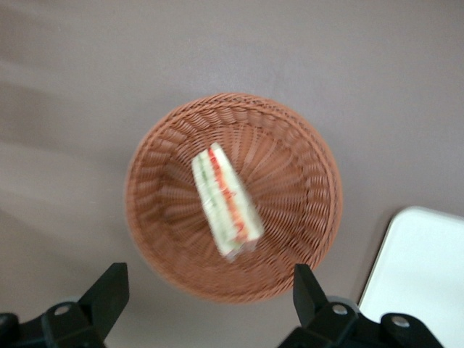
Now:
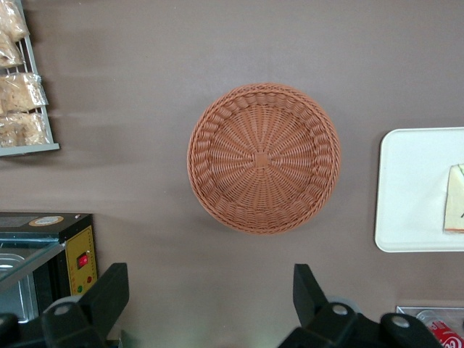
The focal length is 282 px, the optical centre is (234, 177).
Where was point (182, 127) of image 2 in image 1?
[138, 123]
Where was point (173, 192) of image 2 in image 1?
[104, 206]
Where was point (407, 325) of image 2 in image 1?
on the gripper
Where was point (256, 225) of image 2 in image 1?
[200, 283]
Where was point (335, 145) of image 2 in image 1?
[335, 210]
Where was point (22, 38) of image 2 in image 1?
out of view
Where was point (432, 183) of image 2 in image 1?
[438, 287]
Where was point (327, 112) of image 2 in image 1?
[336, 160]
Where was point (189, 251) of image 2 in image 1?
hidden
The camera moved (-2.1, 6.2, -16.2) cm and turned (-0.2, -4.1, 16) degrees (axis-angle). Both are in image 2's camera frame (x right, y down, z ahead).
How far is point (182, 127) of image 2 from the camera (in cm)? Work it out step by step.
In image 1: (138, 123)
Lens distortion: small
With the camera's turn undone = (138, 123) rotated by (0.2, 4.1, -16) degrees = (149, 148)
Disparity in x = 149 − 182 = -33 px
Pixels from centre = 149 − 234 = -85 px
Depth = (focal length × move right − pixels from centre × move ahead) ÷ disparity = (282 × (-2.1) − (-85) × (-16.2)) ÷ (-33) = (-592.2 − 1377) ÷ (-33) = -1969.2 ÷ (-33) = 59.7 cm
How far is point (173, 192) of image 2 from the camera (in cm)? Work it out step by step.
In image 1: (104, 206)
Lens distortion: small
With the camera's turn undone = (104, 206) rotated by (0.2, 4.1, -16) degrees = (140, 235)
Disparity in y = 235 − 192 = 43 px
Pixels from centre = 235 − 177 = 58 px
Depth = (focal length × move down − pixels from centre × move ahead) ÷ disparity = (282 × 6.2 − 58 × (-16.2)) ÷ 43 = (1748.4 − (-939.6)) ÷ 43 = 2688 ÷ 43 = 62.5 cm
